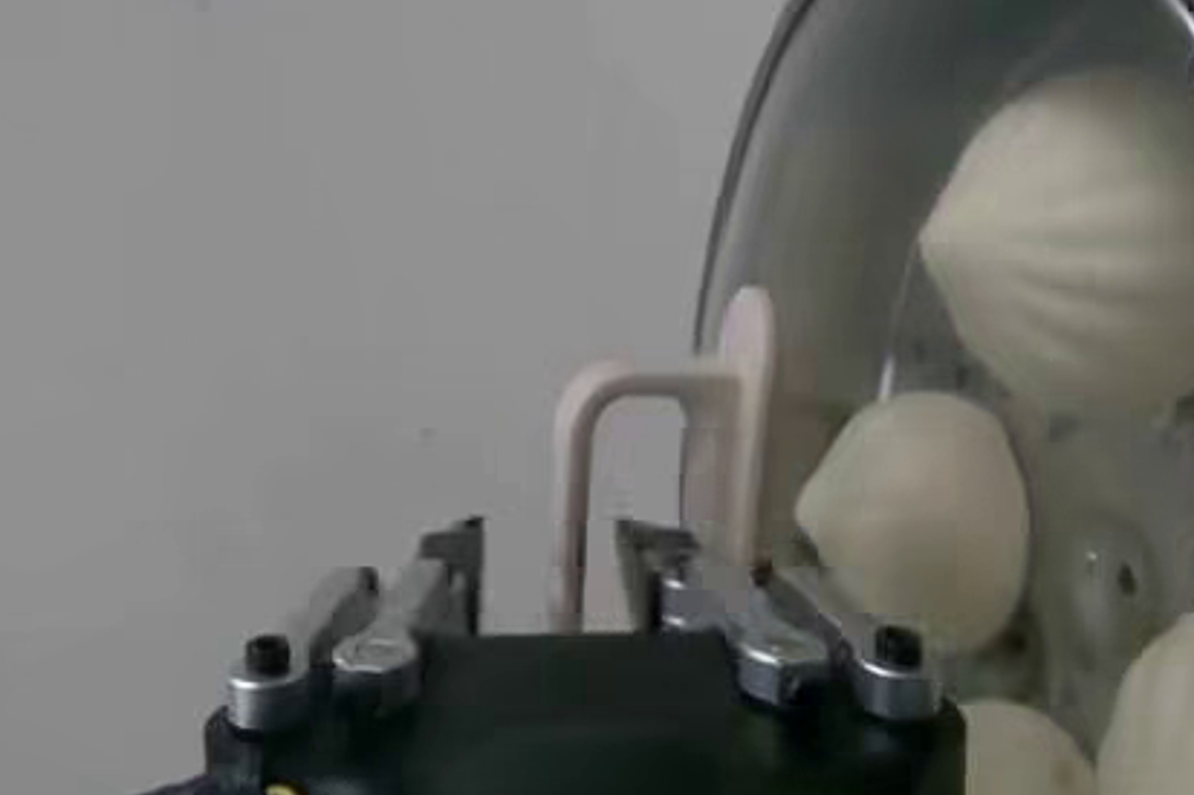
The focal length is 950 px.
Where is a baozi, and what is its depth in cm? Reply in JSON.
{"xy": [1102, 247], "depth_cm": 18.9}
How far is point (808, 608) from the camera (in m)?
0.180
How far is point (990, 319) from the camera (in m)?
0.209
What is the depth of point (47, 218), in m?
0.514
